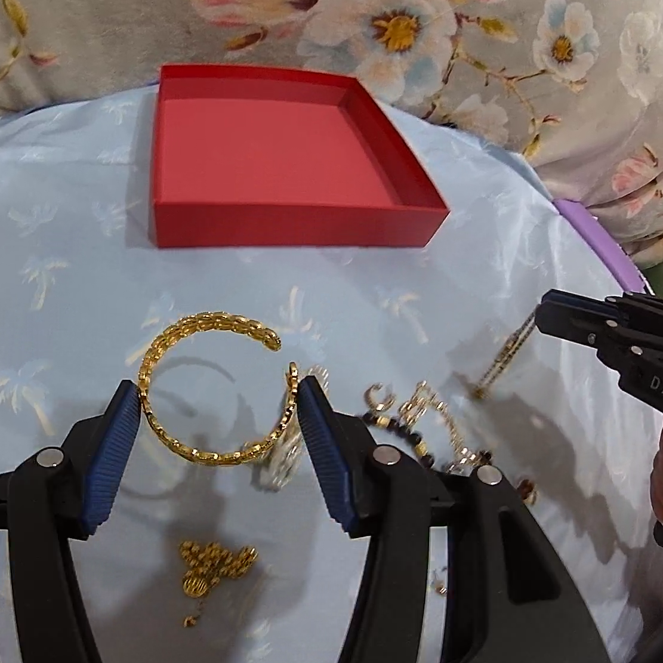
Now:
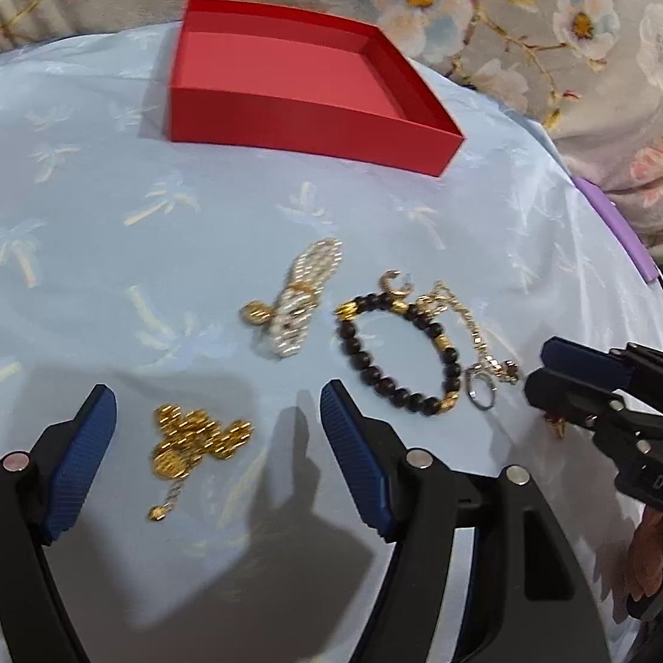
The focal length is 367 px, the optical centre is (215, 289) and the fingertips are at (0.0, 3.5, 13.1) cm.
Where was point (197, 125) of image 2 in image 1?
[182, 234]
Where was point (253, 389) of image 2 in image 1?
[257, 520]
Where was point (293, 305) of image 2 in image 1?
[287, 444]
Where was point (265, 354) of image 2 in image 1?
[264, 488]
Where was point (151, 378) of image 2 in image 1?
[171, 518]
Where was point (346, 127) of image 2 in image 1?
[331, 219]
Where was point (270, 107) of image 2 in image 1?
[255, 212]
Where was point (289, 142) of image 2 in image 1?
[275, 238]
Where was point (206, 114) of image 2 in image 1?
[190, 224]
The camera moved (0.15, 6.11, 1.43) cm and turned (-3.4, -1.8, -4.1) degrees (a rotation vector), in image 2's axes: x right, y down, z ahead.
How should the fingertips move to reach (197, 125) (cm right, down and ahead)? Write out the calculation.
In image 1: (182, 234)
Lens distortion: too large to triangulate
Estimated depth ≈ 24.4 cm
Right of the camera ≈ -1.3 cm
Down from the camera ≈ -11.7 cm
From the fingertips = (right, down, depth) - fingertips = (-1.3, -11.7, 24.4) - (0.0, 3.5, 13.1) = (-1.3, -15.2, 11.3) cm
Is that point where the fingertips would close? no
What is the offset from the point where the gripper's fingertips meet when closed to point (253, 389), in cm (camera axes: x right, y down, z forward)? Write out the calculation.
In image 1: (257, 520)
Lens distortion: too large to triangulate
Estimated depth ≈ 13.7 cm
Right of the camera ≈ 1.5 cm
Down from the camera ≈ 3.9 cm
From the fingertips = (right, down, depth) - fingertips = (1.5, 3.9, 13.7) - (0.0, 3.5, 13.1) = (1.5, 0.4, 0.6) cm
Is that point where the fingertips would close? maybe
